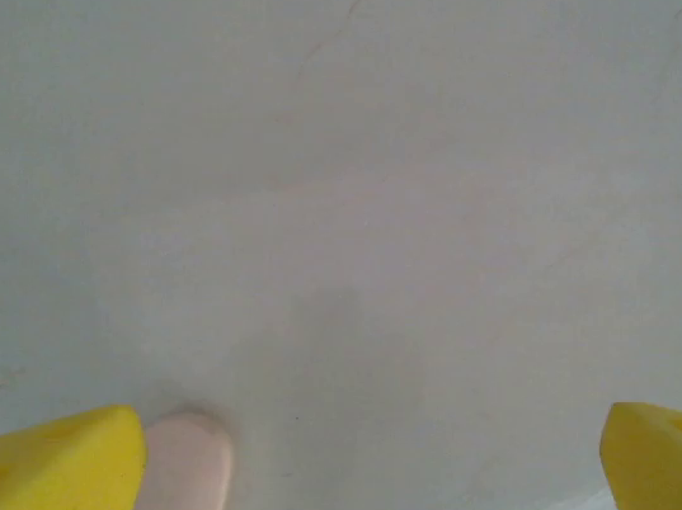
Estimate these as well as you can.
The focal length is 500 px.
Q: For this image, determine the depth of the peach case at (188, 480).
A: 20.3cm
Q: From this vantage point, how far off is pixel (452, 270)?
A: 23.0cm
Q: Is pixel (252, 157) farther from the camera than pixel (645, 456), or is it the other way around?
A: Pixel (252, 157)
Q: Compute the depth of pixel (346, 325) in camera coordinates.
A: 22.7cm
Q: Find the distance between pixel (33, 420) and the camera.
A: 21.9cm
Q: How far is the peach case at (188, 480) to pixel (33, 420)?
A: 7.5cm
Q: What is the depth value of pixel (415, 213)?
A: 23.2cm
Q: Work out how far pixel (404, 23) is from the camera's viewpoint.
A: 24.2cm
